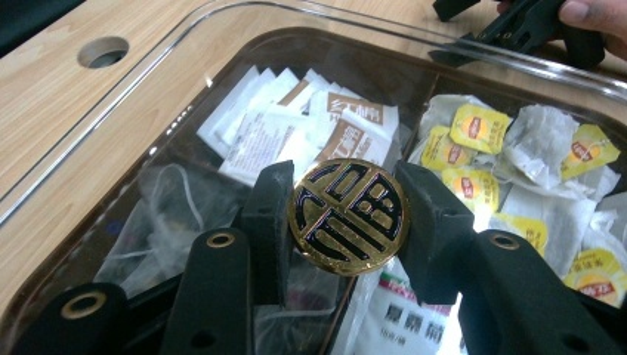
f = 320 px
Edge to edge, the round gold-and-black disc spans 34 millimeters.
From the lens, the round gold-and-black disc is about 91 millimeters away.
